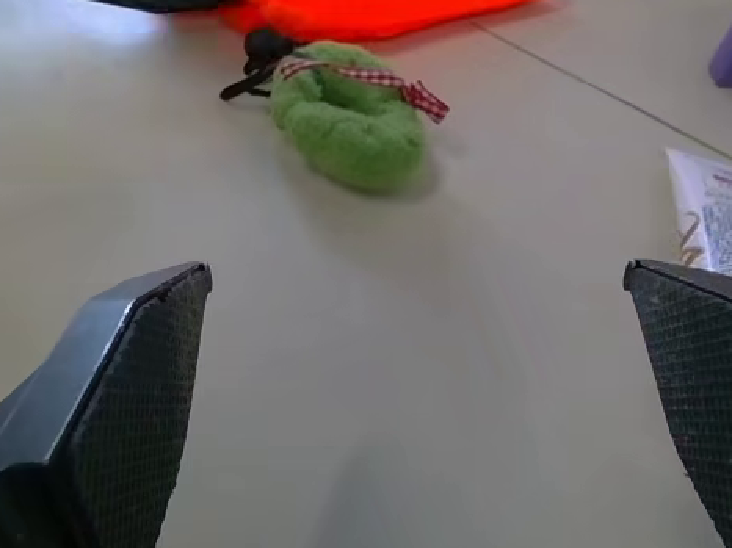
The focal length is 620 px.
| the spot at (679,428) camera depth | 8.6 centimetres |
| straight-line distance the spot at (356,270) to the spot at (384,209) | 3.5 centimetres |
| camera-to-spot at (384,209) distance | 22.7 centimetres |
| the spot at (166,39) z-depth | 29.6 centimetres |
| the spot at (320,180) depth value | 23.5 centimetres |
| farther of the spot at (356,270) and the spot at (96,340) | the spot at (356,270) |
